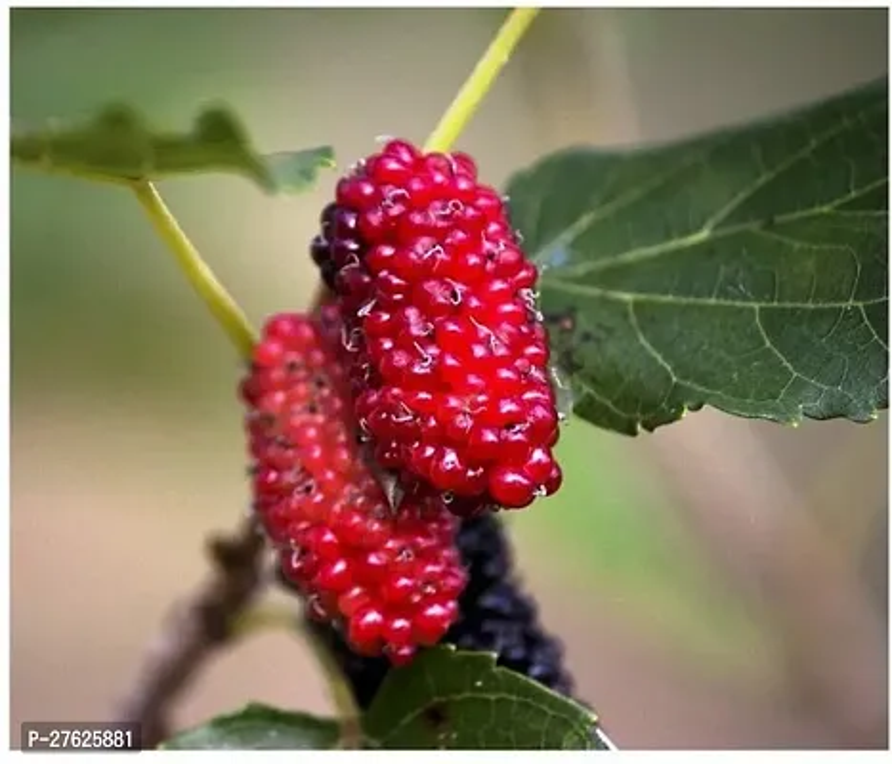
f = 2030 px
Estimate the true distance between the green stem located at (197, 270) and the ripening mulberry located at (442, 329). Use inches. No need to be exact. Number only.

1

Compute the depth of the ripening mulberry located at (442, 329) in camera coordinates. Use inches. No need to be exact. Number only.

5

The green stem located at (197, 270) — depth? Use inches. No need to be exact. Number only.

6

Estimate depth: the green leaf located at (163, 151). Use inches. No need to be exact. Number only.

5

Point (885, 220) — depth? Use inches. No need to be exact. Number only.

7

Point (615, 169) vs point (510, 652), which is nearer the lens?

point (510, 652)

